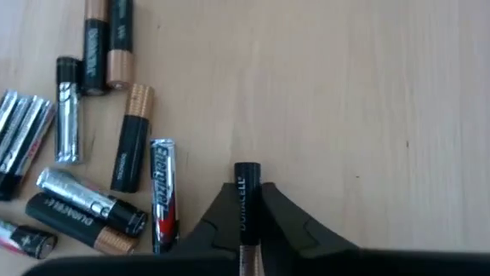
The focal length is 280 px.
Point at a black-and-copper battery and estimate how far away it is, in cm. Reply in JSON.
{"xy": [134, 128], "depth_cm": 9.7}
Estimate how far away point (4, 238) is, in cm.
9.4
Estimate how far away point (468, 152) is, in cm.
9.6
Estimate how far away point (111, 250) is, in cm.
9.4
